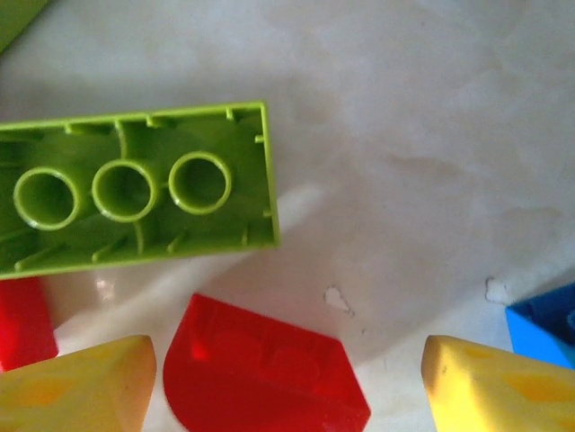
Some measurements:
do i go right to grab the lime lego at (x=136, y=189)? Nope.
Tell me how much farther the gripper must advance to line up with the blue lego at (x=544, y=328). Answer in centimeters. About 0.7 cm.
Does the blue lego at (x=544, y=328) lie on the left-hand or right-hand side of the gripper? Right.
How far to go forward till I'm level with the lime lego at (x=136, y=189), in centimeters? About 1.7 cm.
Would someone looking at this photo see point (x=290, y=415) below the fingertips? Yep.
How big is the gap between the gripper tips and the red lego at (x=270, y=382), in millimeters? About 15 mm.
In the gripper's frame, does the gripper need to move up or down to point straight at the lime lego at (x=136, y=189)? Up.
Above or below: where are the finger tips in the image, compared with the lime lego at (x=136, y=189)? Below.
